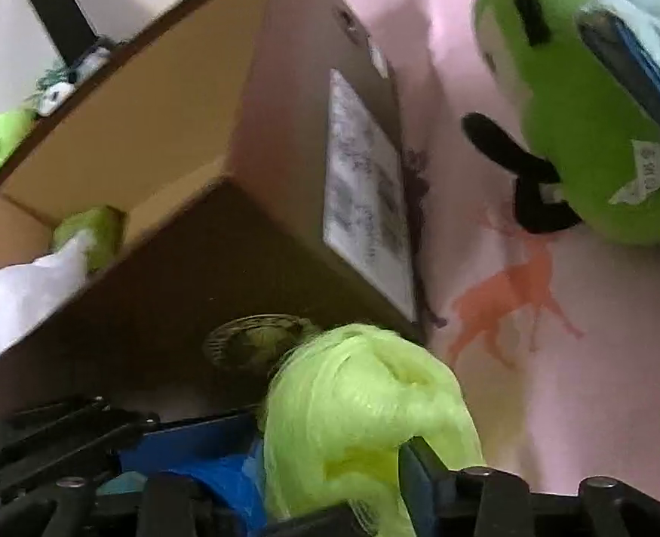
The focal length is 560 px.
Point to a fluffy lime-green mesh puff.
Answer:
(363,429)

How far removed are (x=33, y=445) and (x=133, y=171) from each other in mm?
274

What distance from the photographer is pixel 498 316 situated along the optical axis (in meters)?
0.204

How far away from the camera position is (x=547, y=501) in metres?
0.085

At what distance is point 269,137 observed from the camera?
16.6cm

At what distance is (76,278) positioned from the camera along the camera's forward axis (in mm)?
359

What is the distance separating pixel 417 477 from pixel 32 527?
0.072 m

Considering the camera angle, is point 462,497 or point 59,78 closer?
point 462,497

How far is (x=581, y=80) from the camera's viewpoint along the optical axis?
0.515 ft

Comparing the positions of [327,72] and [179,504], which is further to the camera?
[327,72]

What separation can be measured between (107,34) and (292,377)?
2.353ft

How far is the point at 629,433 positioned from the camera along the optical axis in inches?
6.07

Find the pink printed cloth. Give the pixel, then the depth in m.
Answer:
(642, 421), 0.154 m

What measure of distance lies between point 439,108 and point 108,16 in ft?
1.950

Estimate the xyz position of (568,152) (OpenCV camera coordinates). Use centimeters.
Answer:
(7.5, -3.8, 16.5)

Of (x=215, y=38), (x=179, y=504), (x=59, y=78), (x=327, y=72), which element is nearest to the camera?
(x=179, y=504)

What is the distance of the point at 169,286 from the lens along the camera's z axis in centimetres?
17.3

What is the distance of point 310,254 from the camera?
169 millimetres

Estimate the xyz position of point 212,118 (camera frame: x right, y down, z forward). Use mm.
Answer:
(-79, -102, 367)
